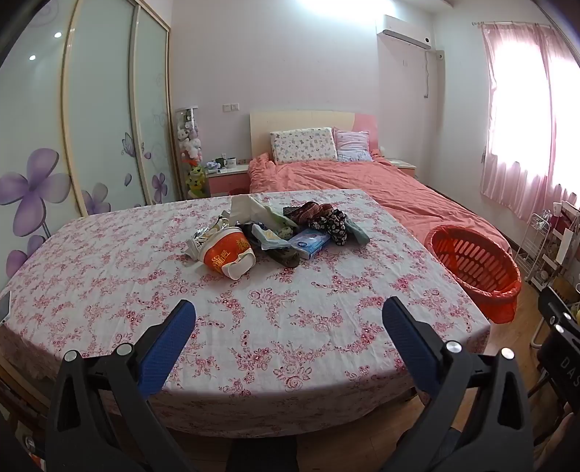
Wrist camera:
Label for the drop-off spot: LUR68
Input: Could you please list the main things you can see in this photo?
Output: There is a cloth-covered table with a pile of small items, an orange-red basket, a bed with pillows, a wardrobe with flower designs, a curtained window and an air conditioner.
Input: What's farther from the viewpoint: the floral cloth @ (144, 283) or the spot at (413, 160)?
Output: the spot at (413, 160)
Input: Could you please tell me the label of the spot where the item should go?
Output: LUR68
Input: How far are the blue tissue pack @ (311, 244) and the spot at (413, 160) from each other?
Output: 3.13 meters
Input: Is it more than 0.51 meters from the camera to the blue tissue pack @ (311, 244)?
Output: no
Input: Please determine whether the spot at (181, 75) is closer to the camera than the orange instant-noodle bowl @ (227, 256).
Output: no
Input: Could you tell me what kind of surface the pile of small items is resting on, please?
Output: A table with a floral cover
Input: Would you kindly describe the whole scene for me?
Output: The photo shows a bright bedroom with pale walls and sheer pink curtains. A table with a patterned cover stands in front, holding a small cluster of mixed items, and a bed with reddish bedding is behind it. Dark gripper fingers reach in from the lower corners.
